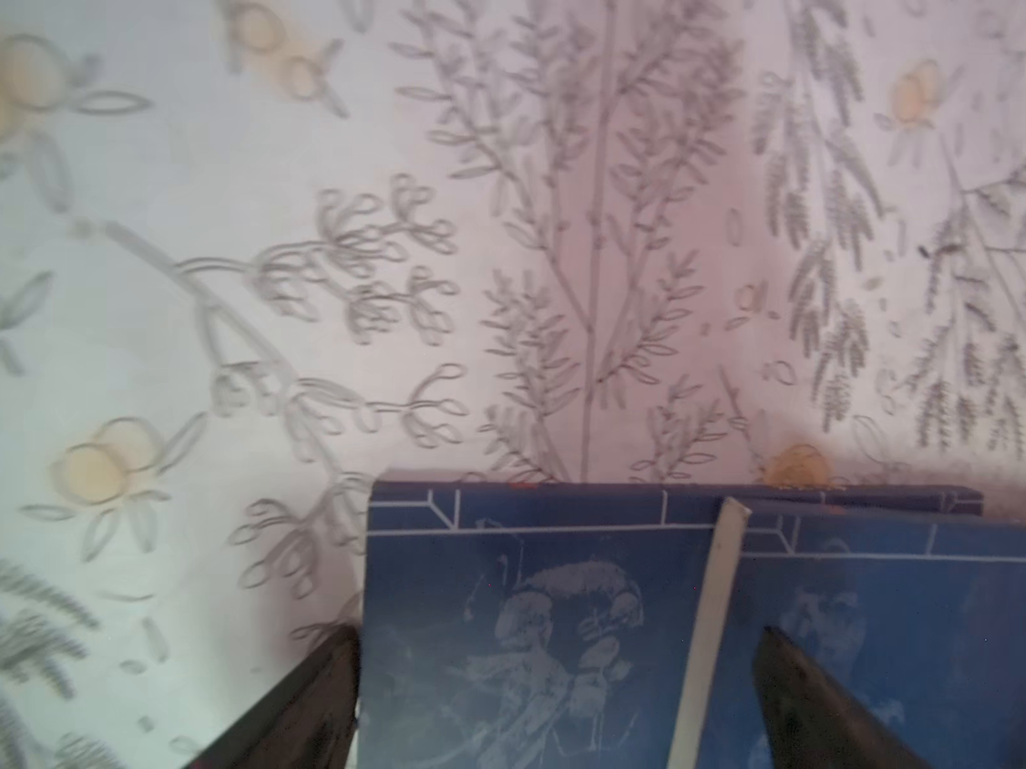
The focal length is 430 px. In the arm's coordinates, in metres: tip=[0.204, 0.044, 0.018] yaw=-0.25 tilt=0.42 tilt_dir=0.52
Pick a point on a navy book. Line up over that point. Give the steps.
Navy book: at (969, 620)
Going straight down, the gripper lands at: (547, 632)
Error right in the picture ≈ 0.129 m
Error up in the picture ≈ -0.017 m, after correcting for the viewing angle (in raw pixels, the point is above the landing spot)
Picture right, in the arm's axes = (cos(yaw), sin(yaw)) = (cos(-0.25), sin(-0.25)) = (0.969, -0.247)
Picture up, in the arm's axes = (-sin(yaw), cos(yaw)) = (0.247, 0.969)
Move = error right × picture right + error up × picture up = 0.129 × (0.969, -0.247) + (-0.017) × (0.247, 0.969) = (0.121, -0.048) m
Goal = tip + move = (0.204, 0.044) + (0.121, -0.048) = (0.325, -0.004) m
Length of the move = √(0.121² + (-0.048)²) = 0.130 m
Lined up before moving (within 0.02 m)? 0.130 ≥ 0.02, so no
